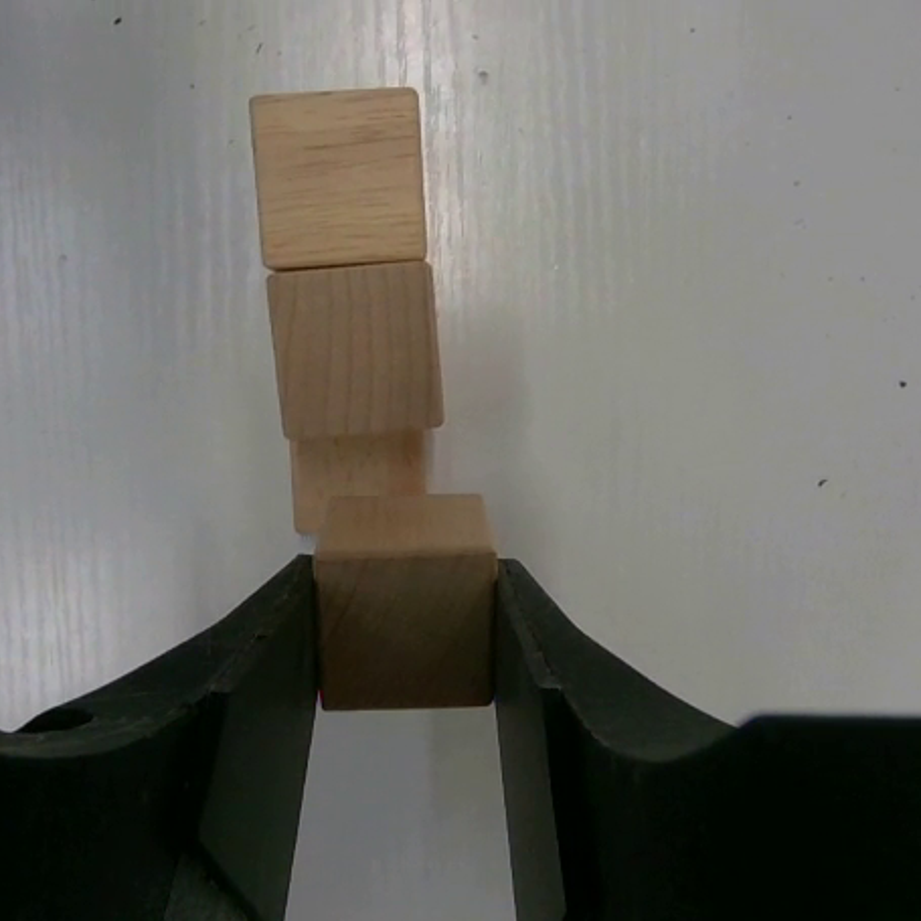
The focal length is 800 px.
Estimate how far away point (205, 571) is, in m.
0.193
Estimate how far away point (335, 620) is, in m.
0.131
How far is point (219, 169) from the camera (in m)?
0.179
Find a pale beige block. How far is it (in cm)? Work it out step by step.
Location: (337, 154)
Endpoints: (333, 91), (345, 265)
Size in pixels = sqrt((345 - 333)^2 + (265 - 91)^2) = 174 px
True size: about 3.0 cm
Depth = focal length * true size / size in pixels = 800 * 3.0 / 174 = 13.8 cm
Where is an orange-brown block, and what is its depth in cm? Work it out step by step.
Location: (405, 565)
Endpoints: (405, 498), (405, 707)
Size in pixels = 707 - 498 = 209 px
True size: about 3.7 cm
Depth = focal length * true size / size in pixels = 800 * 3.7 / 209 = 14.2 cm
